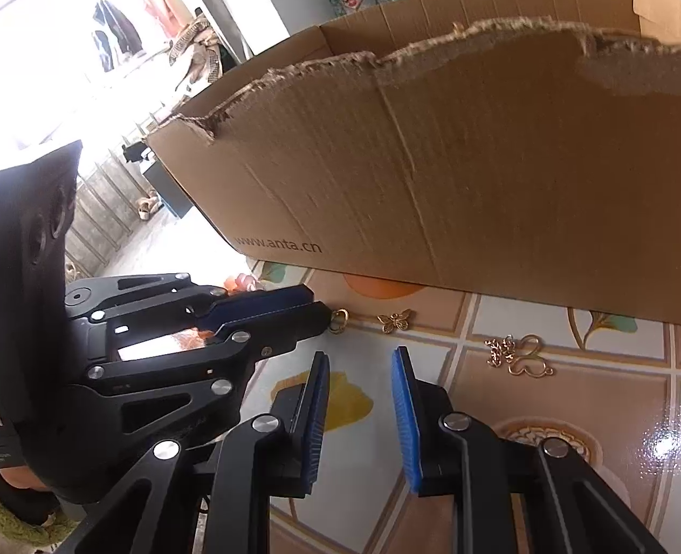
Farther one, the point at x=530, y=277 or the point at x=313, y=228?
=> the point at x=313, y=228
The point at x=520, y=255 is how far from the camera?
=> about 10.9 centimetres
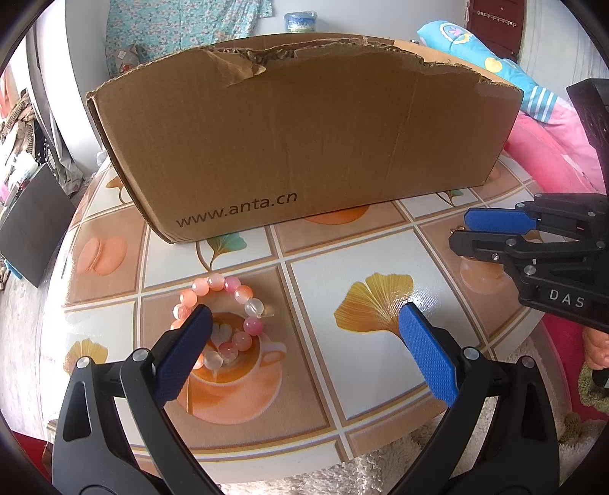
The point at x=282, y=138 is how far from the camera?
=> about 10.7 centimetres
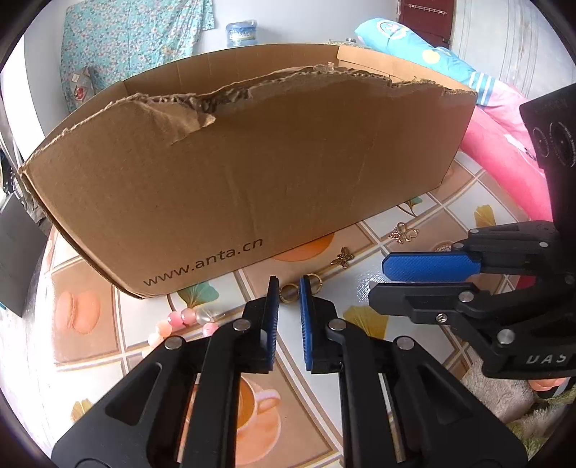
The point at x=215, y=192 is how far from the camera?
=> about 8.8 centimetres
